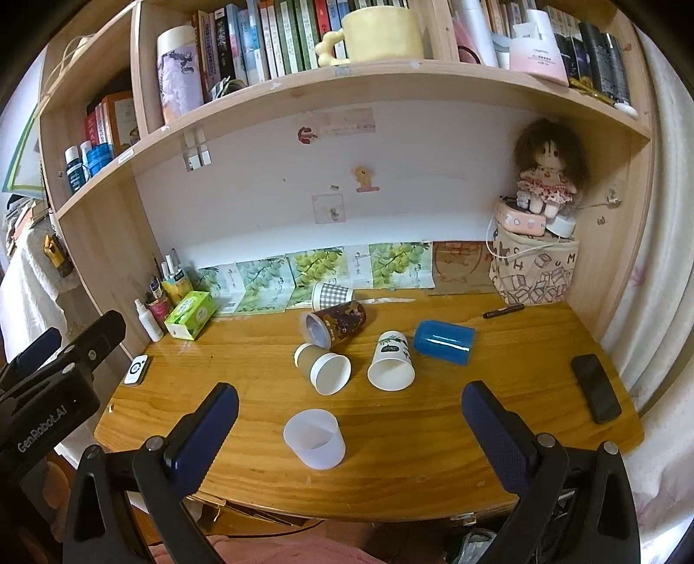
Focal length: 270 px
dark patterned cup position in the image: 334,322
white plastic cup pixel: 315,438
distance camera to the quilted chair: quilted chair not visible
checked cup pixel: 331,295
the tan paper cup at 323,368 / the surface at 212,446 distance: 0.32 metres
